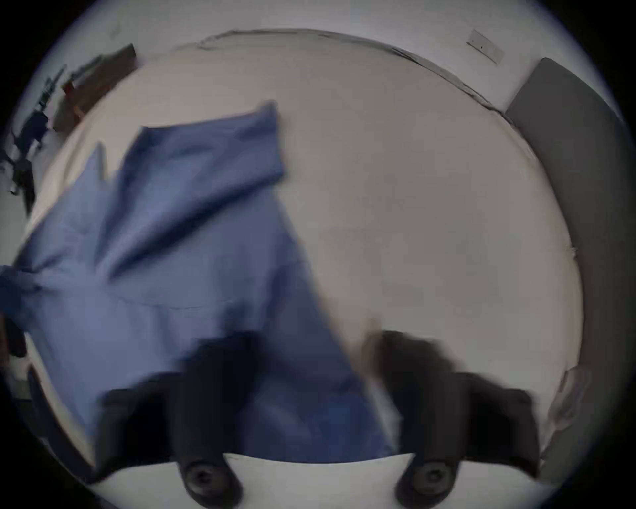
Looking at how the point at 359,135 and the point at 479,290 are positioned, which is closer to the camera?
the point at 479,290

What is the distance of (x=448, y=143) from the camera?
17.1 centimetres

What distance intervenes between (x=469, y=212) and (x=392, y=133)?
0.362 feet

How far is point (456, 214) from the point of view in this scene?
0.442 ft

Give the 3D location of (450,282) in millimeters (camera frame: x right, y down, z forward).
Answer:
(98, 20, 116)

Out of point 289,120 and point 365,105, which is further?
point 365,105

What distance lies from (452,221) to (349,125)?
0.129 m

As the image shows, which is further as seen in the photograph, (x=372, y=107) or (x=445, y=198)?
(x=372, y=107)

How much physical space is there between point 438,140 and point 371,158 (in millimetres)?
117

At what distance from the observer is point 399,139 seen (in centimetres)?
15.6

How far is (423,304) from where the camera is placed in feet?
0.366

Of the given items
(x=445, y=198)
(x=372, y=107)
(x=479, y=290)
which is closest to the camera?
(x=479, y=290)

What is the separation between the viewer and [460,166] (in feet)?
0.520

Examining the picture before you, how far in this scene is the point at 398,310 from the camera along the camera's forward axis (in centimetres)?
11.1

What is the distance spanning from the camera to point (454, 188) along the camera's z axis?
14.5cm

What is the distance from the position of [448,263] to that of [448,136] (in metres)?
0.191

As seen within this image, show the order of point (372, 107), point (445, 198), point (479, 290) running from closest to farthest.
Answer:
point (479, 290) → point (445, 198) → point (372, 107)

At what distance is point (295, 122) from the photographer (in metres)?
0.143

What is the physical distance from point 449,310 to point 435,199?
91 mm

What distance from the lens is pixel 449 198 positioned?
0.457ft

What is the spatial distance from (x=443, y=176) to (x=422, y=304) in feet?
0.417

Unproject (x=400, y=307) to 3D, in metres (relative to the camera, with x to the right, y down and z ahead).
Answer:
(0.053, 0.033, 0.111)

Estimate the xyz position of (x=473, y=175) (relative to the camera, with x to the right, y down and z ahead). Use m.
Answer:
(0.182, -0.093, 0.158)
